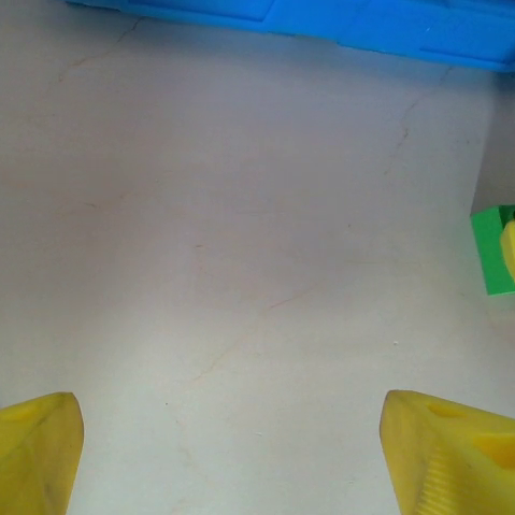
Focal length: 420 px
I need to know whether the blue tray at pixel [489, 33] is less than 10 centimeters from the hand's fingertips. no
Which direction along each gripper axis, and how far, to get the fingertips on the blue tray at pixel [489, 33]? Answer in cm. right: 13.4 / up: 8.2 / forward: 17.7
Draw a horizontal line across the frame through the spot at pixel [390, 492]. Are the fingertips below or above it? above
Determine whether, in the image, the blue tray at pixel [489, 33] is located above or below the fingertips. above
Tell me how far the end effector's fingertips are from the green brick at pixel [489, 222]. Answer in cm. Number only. 20.9
